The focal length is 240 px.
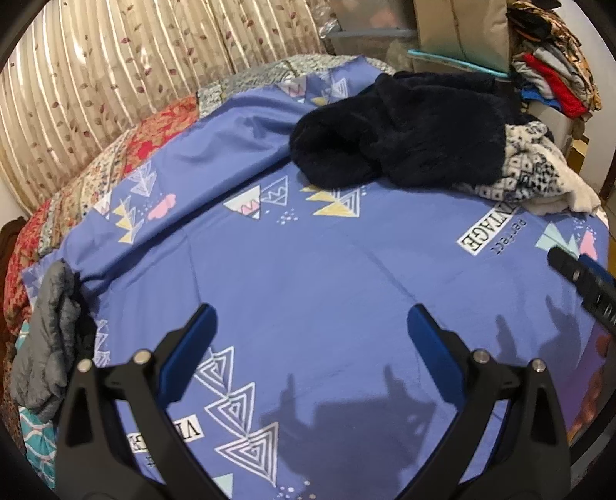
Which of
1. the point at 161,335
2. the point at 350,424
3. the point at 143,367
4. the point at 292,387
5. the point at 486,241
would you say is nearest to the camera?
the point at 143,367

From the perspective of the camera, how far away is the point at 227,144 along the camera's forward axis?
48.2cm

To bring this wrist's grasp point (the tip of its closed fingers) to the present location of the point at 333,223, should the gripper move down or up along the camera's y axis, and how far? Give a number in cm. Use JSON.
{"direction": "up", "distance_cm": 6.7}

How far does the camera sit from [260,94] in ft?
1.565

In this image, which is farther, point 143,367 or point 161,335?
point 161,335

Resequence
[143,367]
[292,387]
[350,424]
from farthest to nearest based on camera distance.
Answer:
[292,387], [350,424], [143,367]

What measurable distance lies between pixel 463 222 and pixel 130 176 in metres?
0.730

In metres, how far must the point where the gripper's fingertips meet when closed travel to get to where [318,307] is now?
0.171

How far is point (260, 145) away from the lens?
1.603 ft

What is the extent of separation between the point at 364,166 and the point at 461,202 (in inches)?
7.10

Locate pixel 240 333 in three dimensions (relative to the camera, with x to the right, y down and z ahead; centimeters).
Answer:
(-9.6, 12.3, 29.9)

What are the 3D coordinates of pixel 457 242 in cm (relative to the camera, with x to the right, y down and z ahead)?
(20.8, -0.3, 29.0)

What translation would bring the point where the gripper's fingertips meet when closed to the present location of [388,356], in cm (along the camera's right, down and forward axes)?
(8.6, 9.0, 10.1)

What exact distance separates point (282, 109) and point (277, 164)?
133mm

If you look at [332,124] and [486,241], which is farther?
[332,124]

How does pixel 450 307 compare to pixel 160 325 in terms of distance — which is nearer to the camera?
pixel 450 307

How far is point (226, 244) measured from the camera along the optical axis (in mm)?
415

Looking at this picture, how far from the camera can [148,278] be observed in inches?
16.25

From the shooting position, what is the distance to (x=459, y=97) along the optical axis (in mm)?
315

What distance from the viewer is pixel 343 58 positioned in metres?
0.602

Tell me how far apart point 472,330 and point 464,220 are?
0.171 metres

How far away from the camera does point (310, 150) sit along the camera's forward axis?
409 mm

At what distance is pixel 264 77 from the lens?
1.754 ft

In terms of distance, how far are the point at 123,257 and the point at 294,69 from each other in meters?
0.660

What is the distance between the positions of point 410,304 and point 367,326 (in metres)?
0.059

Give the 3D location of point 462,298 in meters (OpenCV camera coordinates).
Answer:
(0.185, 0.067, 0.242)

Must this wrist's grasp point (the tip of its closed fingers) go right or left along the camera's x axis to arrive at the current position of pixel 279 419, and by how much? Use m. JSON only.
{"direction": "left", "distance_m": 0.035}
